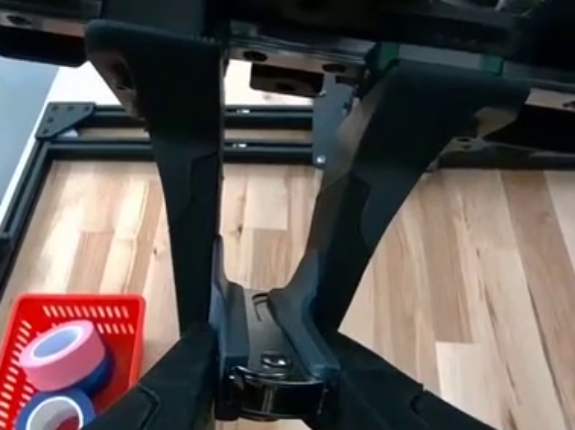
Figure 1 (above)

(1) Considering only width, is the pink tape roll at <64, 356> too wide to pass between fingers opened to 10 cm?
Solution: Nope.
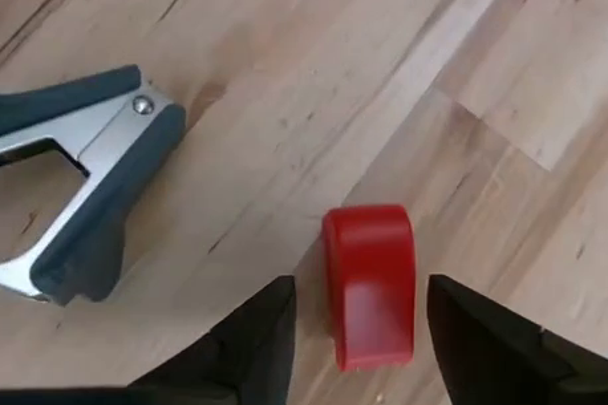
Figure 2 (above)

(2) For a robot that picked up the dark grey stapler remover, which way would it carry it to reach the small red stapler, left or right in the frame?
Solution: Right.
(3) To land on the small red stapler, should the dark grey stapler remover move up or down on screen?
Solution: Down.
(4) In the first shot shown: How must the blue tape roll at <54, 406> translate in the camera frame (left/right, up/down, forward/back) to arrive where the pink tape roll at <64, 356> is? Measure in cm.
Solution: 1.1 cm to the right, 4.0 cm up, 0.8 cm back.
